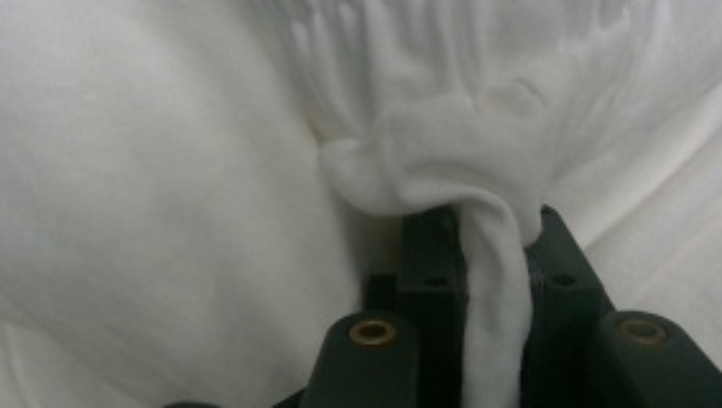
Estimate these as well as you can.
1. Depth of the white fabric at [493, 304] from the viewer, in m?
0.082 meters
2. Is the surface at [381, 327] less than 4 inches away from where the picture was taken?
yep
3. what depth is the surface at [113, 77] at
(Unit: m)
0.118 meters
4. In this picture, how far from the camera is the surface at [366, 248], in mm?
105 millimeters
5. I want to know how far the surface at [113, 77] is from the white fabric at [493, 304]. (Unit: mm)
88 millimeters
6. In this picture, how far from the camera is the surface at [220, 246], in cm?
10.1 centimeters
